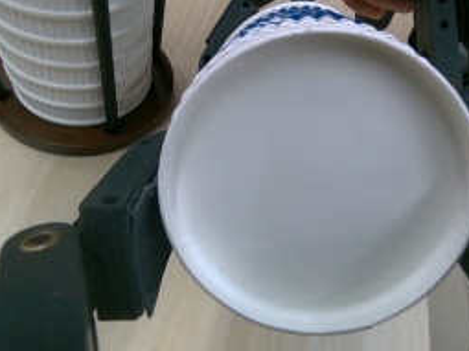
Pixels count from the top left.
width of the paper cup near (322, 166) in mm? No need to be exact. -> That'd be about 60 mm.
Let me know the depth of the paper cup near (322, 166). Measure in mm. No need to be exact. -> 77 mm, roughly.
